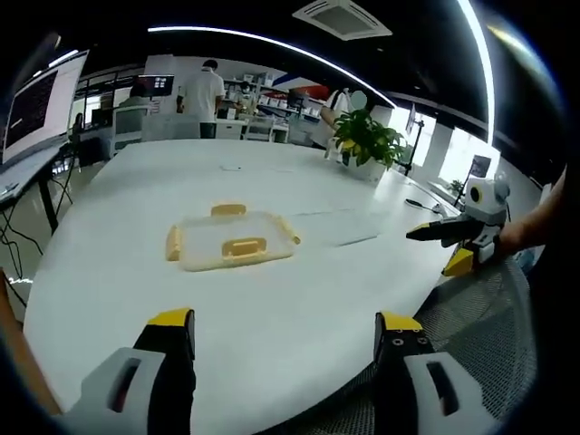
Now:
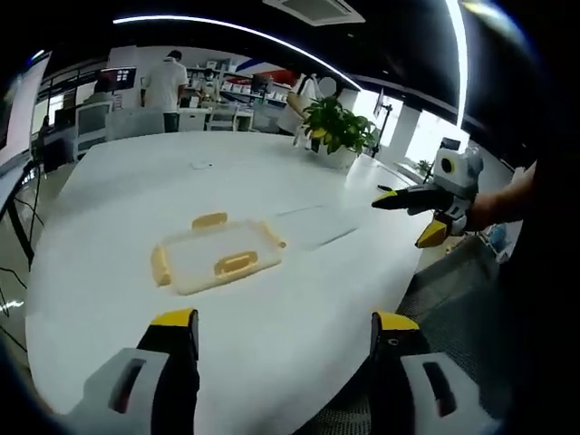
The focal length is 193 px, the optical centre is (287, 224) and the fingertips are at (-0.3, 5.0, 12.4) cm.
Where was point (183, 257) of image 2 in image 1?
[197, 239]
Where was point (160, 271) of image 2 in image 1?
[171, 247]
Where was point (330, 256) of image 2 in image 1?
[347, 257]
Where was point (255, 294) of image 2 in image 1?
[259, 281]
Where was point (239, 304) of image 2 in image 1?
[242, 287]
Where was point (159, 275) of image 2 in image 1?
[170, 250]
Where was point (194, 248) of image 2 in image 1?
[209, 233]
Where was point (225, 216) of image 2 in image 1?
[243, 208]
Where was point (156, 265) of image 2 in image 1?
[169, 242]
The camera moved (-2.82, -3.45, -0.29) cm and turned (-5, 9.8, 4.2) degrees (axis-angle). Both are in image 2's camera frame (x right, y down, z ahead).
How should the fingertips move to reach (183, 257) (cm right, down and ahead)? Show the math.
In image 1: (197, 239)
Lens distortion: too large to triangulate
Estimated depth ≈ 24.3 cm
Right of the camera ≈ -14.8 cm
Down from the camera ≈ 4.8 cm
Offset = (right, down, depth) - fingertips = (-14.8, 4.8, 24.3) - (-0.3, 5.0, 12.4) = (-14.5, -0.2, 11.9) cm
Between the fingers? no
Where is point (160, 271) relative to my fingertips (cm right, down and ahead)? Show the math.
In image 1: (171, 247)
Lens distortion: too large to triangulate
Estimated depth ≈ 20.1 cm
Right of the camera ≈ -16.1 cm
Down from the camera ≈ 6.0 cm
Offset = (right, down, depth) - fingertips = (-16.1, 6.0, 20.1) - (-0.3, 5.0, 12.4) = (-15.8, 1.0, 7.7) cm
Between the fingers? no
